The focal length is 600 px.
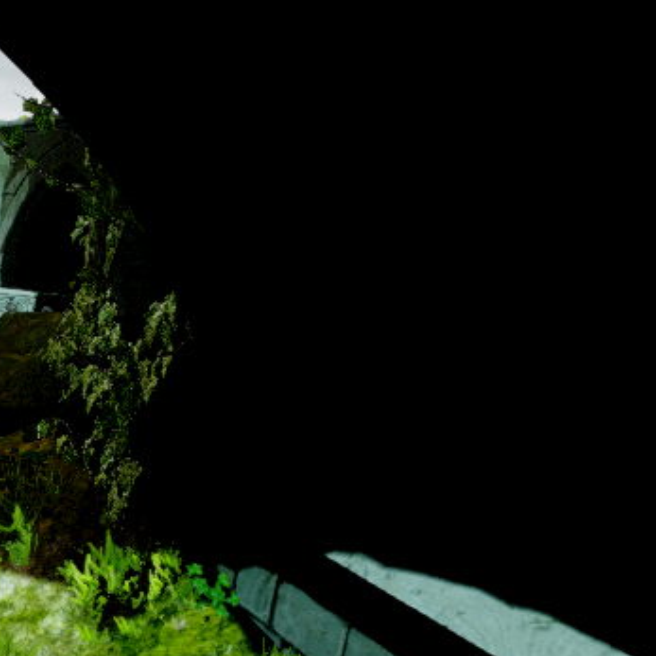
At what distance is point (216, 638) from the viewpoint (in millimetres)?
4370

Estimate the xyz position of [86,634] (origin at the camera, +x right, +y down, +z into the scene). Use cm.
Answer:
(-182, 230, 415)

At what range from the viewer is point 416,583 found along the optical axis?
372cm

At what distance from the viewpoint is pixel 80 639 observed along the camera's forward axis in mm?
4167

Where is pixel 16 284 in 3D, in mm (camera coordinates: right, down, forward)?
(-9227, -1270, 16720)

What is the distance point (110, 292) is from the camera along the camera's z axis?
5871mm

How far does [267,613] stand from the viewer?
4491mm

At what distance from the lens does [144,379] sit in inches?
203

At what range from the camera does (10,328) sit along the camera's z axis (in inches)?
320

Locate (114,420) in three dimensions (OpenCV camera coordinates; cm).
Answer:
(-197, 85, 523)

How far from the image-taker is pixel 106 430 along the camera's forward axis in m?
5.54

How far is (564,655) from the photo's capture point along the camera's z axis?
10.6 ft
